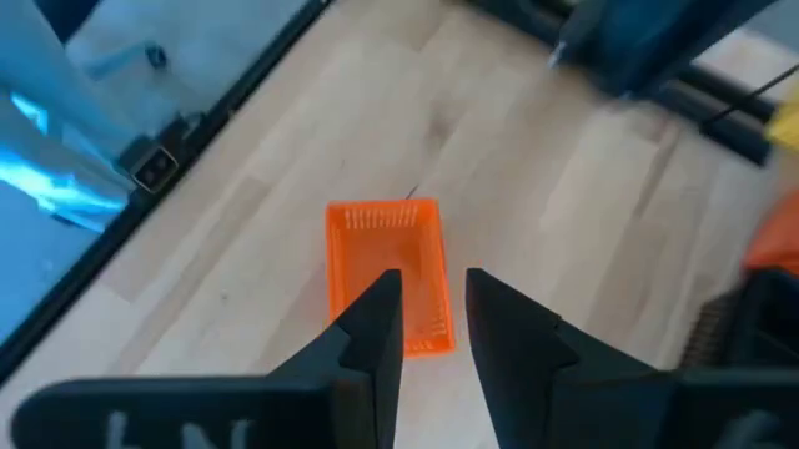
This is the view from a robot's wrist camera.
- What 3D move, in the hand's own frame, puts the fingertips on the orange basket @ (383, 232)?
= left 2.6 centimetres, down 11.2 centimetres and forward 32.1 centimetres
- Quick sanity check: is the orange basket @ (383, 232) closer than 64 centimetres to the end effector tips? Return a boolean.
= true
